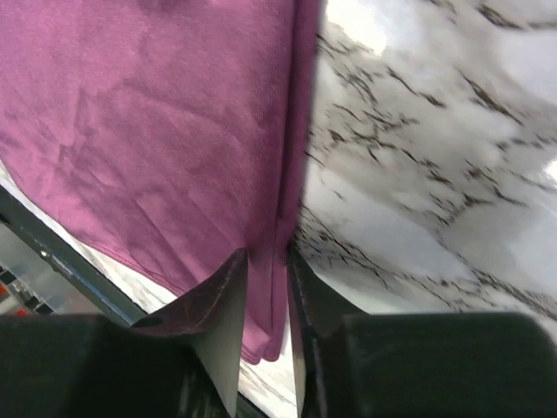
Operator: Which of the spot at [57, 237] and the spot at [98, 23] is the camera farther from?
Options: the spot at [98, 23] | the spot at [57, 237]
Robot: the spot at [57, 237]
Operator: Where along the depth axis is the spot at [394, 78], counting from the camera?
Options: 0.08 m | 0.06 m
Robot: 0.08 m
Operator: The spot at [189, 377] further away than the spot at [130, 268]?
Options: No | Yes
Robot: No
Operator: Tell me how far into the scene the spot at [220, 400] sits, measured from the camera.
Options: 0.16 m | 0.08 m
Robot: 0.08 m
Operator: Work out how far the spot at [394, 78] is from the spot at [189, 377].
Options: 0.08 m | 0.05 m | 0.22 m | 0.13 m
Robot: 0.08 m
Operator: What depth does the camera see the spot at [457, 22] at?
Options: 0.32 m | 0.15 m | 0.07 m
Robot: 0.07 m
